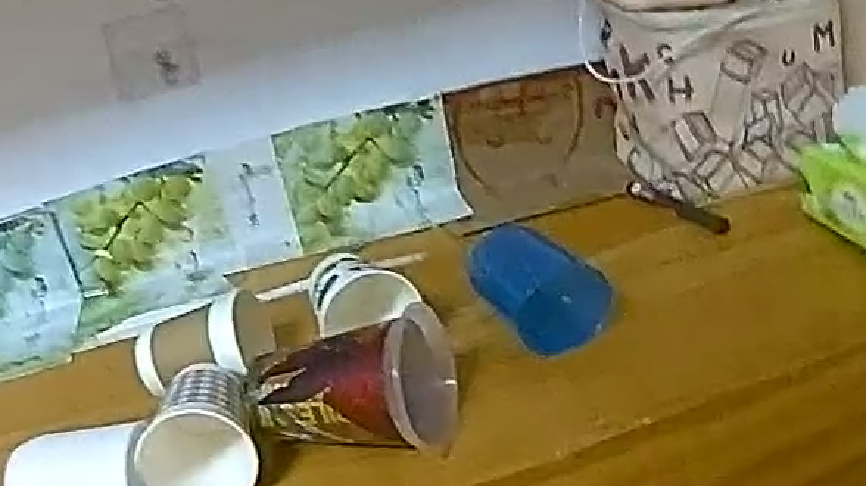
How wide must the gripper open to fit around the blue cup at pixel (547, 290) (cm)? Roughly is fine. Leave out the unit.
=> 6
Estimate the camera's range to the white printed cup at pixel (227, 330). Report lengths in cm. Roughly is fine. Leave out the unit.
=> 60
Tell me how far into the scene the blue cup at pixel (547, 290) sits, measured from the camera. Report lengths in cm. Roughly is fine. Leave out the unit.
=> 58
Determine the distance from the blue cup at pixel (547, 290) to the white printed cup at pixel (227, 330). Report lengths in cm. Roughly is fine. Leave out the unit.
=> 21
